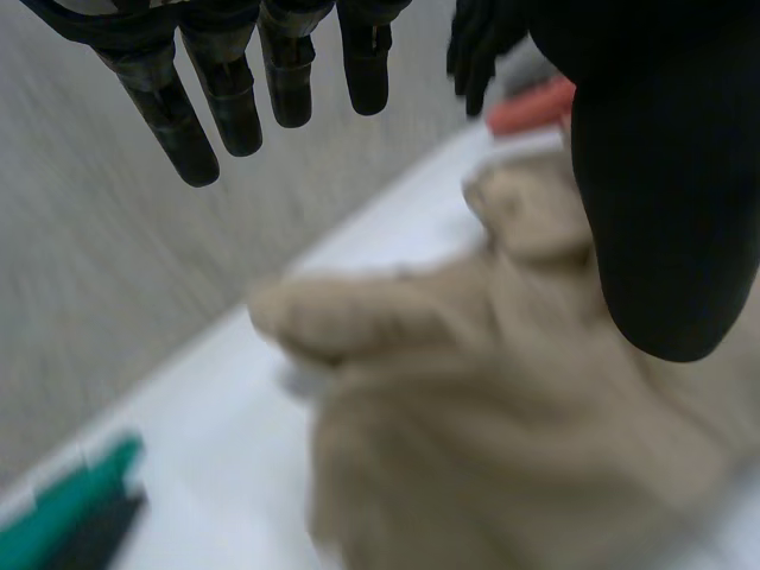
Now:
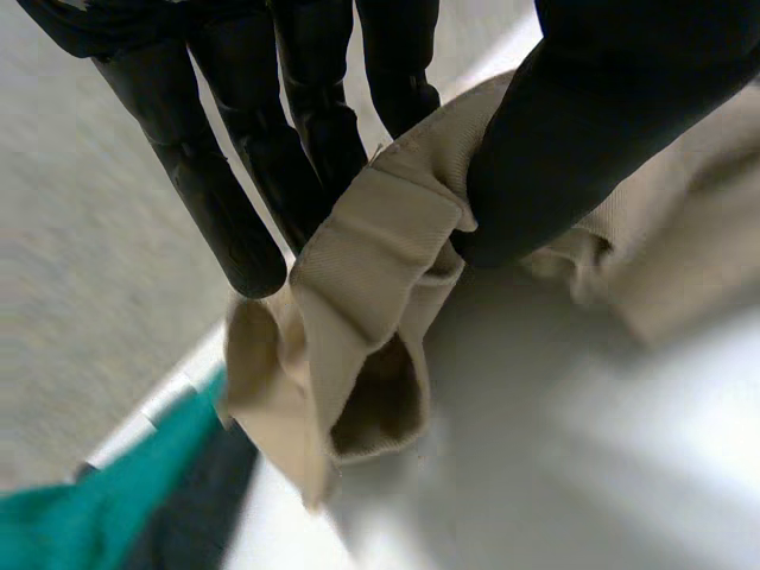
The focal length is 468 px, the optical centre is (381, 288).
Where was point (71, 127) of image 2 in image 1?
[9, 199]
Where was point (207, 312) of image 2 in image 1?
[117, 383]
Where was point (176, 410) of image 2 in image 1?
[62, 481]
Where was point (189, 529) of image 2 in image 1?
out of view
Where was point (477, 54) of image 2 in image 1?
[402, 168]
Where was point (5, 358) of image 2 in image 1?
out of view
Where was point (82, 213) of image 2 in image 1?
[4, 278]
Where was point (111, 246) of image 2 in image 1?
[28, 312]
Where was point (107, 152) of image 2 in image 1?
[40, 224]
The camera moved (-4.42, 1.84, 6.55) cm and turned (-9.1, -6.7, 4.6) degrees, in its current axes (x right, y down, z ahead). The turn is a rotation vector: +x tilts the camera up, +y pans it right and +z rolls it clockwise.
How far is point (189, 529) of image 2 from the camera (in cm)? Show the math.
In image 1: out of view, so can't triangulate
Depth by eye ~ 26.2 cm
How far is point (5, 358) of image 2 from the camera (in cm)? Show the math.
In image 1: out of view, so can't triangulate
Depth by eye ~ 53.1 cm
